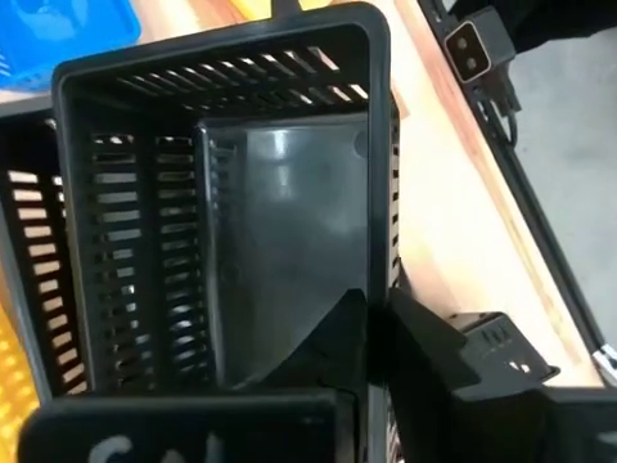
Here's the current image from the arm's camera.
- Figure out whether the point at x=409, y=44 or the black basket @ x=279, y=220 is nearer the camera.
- The black basket @ x=279, y=220
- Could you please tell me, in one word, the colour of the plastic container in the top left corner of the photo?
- Blue
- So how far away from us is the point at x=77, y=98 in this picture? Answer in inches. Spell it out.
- Five inches
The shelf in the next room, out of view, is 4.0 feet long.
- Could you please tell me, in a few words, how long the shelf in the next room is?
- It is 4.0 feet long.
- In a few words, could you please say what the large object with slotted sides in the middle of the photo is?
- A black plastic basket
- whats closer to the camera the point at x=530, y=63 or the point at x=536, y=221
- The point at x=536, y=221
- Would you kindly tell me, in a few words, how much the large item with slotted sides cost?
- Sorry, the photo can't show that.
